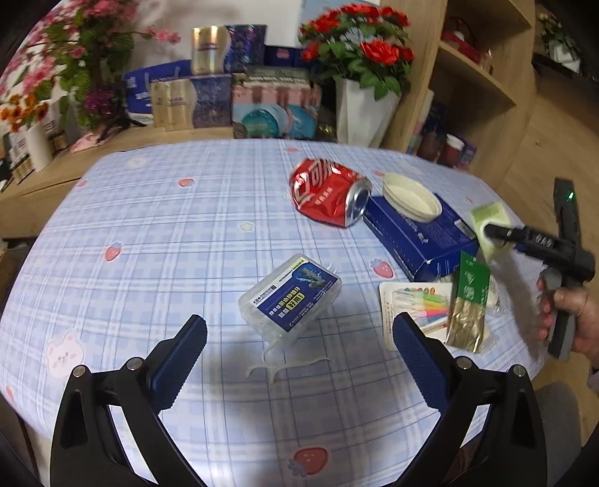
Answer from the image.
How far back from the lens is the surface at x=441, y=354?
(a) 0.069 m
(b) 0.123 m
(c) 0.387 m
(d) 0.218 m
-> (a) 0.069 m
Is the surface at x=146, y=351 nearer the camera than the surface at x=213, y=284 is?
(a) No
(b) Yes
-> (b) Yes
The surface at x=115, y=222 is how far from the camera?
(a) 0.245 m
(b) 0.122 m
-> (a) 0.245 m
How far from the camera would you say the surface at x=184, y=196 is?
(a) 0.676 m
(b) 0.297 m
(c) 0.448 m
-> (b) 0.297 m
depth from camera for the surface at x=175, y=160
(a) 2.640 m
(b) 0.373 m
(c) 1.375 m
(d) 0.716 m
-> (b) 0.373 m
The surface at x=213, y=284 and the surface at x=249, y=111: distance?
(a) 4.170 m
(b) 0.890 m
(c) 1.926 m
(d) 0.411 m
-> (d) 0.411 m
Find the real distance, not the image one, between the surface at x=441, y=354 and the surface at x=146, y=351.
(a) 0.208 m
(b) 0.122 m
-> (a) 0.208 m
